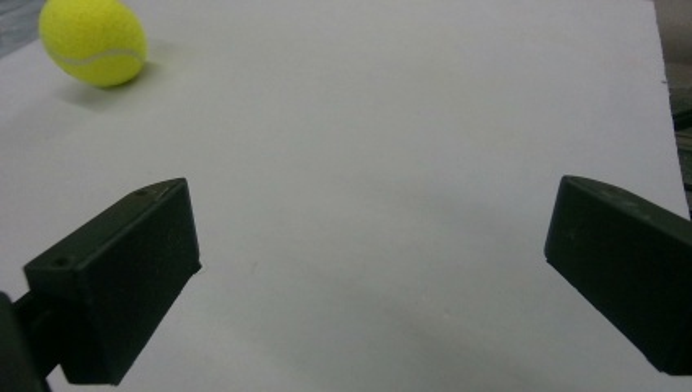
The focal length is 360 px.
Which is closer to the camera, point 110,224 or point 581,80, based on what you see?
point 110,224

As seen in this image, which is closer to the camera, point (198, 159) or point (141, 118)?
point (198, 159)

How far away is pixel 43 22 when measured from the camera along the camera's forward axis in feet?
0.79

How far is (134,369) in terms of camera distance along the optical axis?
0.14m

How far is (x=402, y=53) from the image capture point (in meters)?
0.27

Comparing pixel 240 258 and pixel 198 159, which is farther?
pixel 198 159

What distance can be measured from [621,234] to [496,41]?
24.3 cm

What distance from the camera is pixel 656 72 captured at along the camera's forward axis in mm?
216

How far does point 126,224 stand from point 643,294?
0.299ft

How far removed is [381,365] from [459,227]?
0.07 m

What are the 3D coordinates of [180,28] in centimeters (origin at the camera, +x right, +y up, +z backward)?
(-16.1, 16.3, -34.4)

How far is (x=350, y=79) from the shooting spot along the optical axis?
0.25 metres

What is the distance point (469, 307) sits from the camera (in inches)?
5.51

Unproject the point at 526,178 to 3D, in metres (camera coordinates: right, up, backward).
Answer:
(0.090, 0.008, -0.176)

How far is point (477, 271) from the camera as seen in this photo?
0.15 m

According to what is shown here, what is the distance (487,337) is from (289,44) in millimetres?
264

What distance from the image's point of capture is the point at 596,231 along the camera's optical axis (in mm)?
66
